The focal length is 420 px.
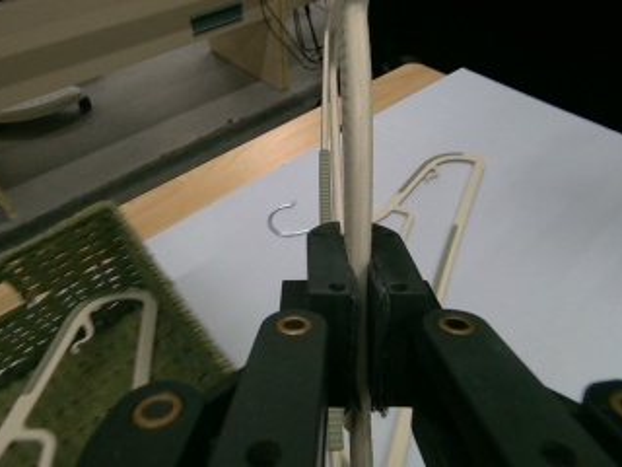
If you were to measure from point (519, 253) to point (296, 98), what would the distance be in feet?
5.014

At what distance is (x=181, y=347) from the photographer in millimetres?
370

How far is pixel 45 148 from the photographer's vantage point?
1.593 metres

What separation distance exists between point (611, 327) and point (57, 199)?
1.533 meters

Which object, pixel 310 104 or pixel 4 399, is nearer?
pixel 4 399

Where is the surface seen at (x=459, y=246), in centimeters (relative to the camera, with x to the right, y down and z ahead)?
(15.9, 1.4, 45.5)

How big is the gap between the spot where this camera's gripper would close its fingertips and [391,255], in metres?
0.024

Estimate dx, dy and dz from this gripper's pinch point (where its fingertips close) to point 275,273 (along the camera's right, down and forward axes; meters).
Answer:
(-0.045, 0.033, 0.318)

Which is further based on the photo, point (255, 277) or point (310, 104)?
point (310, 104)

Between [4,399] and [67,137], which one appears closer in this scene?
[4,399]

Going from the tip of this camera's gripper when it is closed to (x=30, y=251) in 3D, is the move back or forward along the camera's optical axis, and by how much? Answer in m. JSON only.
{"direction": "forward", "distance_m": 0.192}

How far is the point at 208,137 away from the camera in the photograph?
5.380 feet

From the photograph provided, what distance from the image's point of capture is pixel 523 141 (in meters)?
0.580

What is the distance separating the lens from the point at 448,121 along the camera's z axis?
0.614m

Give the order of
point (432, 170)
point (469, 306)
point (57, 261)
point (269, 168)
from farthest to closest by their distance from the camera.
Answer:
point (269, 168), point (432, 170), point (469, 306), point (57, 261)

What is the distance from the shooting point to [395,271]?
0.086m

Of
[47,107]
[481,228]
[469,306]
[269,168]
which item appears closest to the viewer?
[469,306]

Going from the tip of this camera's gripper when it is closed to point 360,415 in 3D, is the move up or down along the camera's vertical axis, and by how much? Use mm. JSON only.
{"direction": "down", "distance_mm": 31}

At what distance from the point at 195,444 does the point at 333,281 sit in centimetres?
3.9

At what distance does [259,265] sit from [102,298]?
15.0 cm

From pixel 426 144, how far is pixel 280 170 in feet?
0.666

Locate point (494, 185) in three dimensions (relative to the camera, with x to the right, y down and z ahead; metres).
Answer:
(0.225, -0.059, 0.520)

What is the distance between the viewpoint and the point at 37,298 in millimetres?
328

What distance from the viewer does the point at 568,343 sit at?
376mm

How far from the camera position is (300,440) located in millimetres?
49

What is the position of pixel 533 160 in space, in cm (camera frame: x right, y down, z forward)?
(29.0, -9.5, 55.2)

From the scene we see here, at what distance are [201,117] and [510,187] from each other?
1459 millimetres
